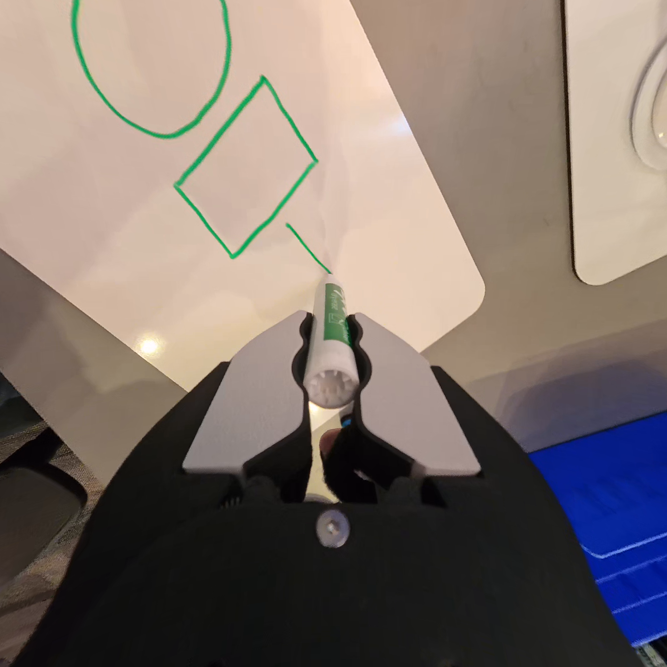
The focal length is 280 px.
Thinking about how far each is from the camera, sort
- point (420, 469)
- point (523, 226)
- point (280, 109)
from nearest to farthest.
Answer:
point (420, 469) < point (280, 109) < point (523, 226)

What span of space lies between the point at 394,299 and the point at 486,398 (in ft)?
0.47

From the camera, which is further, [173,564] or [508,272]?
[508,272]

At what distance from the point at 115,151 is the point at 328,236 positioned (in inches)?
4.87

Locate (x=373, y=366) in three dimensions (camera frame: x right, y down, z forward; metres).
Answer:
(0.013, 0.011, 0.094)

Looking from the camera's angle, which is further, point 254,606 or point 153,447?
point 153,447

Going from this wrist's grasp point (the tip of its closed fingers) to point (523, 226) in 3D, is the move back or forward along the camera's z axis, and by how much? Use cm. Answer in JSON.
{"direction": "forward", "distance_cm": 6.5}

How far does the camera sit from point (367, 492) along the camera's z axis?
0.470ft

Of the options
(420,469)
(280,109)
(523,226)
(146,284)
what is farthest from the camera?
(523,226)

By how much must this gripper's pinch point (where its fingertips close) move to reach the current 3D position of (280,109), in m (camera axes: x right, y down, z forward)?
(-0.029, -0.117, 0.012)

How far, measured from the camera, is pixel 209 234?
17.2 centimetres

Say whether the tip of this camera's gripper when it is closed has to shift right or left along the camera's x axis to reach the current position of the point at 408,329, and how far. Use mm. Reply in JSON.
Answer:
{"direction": "right", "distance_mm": 60}

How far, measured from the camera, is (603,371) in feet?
0.93

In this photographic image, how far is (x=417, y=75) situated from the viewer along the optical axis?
0.16 metres

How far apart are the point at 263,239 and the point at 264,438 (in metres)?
0.14

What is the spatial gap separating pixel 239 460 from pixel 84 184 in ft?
0.59

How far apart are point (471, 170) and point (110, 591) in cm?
24.3

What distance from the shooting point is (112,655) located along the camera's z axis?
0.04 m

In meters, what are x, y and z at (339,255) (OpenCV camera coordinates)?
(0.004, -0.053, 0.192)

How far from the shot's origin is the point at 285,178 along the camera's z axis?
0.17 m

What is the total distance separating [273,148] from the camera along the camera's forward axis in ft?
0.53

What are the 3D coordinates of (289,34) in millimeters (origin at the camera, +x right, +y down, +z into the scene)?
(-23, -155, 145)

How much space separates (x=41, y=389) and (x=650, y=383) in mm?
553

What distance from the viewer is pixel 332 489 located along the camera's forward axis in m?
0.18

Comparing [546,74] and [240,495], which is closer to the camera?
[240,495]

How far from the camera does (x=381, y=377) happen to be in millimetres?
90

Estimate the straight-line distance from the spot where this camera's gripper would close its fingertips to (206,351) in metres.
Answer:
0.11
